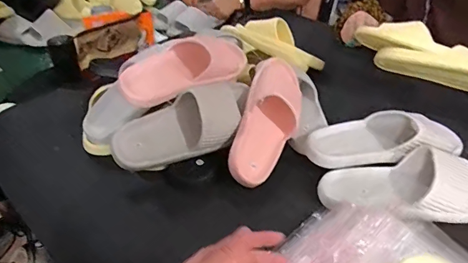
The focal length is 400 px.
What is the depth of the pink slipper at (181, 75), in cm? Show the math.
Edges: (120, 89), (241, 49)
Physical size parallel to the image plane: about 22.8 cm
Apparent size = sqrt((241 - 120)^2 + (89 - 49)^2) = 127 px
Depth = focal length * physical size / apparent size = 400 * 22.8 / 127 = 71.8 cm
